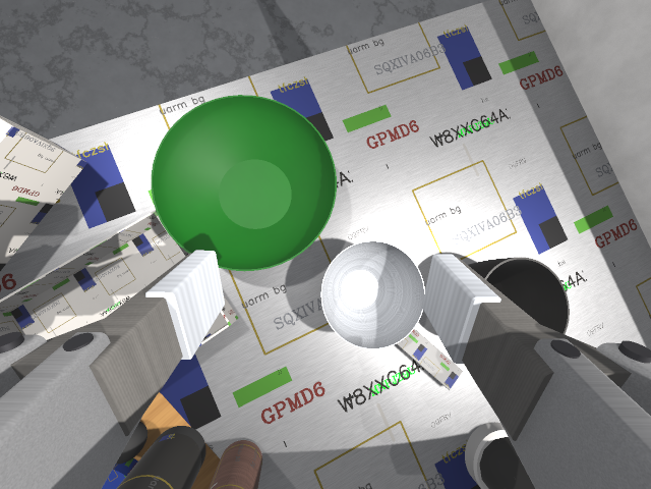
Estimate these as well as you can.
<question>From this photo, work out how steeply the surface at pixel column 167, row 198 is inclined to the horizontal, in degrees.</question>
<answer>54</answer>
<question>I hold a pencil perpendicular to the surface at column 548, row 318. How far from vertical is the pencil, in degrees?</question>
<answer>87</answer>
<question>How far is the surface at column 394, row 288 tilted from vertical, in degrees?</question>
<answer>39</answer>
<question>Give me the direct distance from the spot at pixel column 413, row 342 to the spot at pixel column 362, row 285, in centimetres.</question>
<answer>11</answer>
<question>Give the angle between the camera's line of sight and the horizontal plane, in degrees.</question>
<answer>82</answer>
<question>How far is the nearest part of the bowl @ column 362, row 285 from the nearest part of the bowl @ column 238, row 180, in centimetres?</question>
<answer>3</answer>
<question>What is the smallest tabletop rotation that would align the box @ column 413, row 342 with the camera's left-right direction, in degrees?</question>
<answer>41</answer>
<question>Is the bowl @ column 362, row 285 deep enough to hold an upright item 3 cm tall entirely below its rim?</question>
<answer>Yes.</answer>
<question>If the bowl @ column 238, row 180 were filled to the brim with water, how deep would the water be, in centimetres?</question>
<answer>5</answer>
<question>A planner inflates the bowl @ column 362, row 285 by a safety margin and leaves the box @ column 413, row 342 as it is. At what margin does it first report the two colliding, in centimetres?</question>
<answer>4</answer>
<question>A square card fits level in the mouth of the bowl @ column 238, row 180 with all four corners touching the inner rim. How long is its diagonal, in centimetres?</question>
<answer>21</answer>
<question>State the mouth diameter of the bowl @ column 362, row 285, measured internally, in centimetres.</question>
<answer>13</answer>
